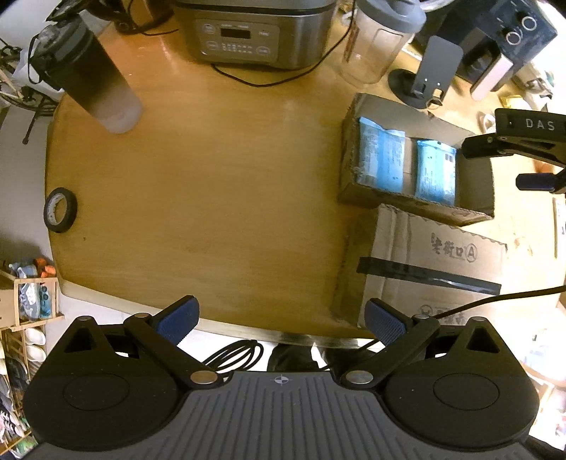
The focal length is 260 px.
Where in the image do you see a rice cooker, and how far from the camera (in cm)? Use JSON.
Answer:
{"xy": [254, 31], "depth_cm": 24.6}

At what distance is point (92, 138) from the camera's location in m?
0.335

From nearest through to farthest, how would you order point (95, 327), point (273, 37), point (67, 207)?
point (95, 327)
point (273, 37)
point (67, 207)

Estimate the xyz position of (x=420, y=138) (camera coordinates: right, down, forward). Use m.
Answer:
(0.223, -0.160, 0.355)

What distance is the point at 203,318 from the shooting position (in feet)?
1.072

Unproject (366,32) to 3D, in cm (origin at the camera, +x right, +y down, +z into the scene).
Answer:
(11.2, -26.9, 25.0)

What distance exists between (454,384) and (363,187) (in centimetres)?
25.3

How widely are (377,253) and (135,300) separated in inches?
12.50

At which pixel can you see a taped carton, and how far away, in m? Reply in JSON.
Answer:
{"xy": [434, 269], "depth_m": 0.259}

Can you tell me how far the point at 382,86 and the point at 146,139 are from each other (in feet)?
1.295

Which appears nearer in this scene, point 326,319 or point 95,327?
point 95,327

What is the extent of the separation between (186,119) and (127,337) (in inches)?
13.87

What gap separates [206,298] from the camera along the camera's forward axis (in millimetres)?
329

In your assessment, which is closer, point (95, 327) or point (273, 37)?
point (95, 327)

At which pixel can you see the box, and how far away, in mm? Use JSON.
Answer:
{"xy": [350, 156], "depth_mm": 284}

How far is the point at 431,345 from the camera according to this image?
0.259ft

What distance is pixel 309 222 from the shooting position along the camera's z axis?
0.345m

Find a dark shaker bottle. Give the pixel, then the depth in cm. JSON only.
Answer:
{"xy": [95, 78], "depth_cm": 21.6}

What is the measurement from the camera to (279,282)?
336mm

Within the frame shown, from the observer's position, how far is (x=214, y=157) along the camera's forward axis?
13.56 inches

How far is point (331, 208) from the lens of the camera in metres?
0.348
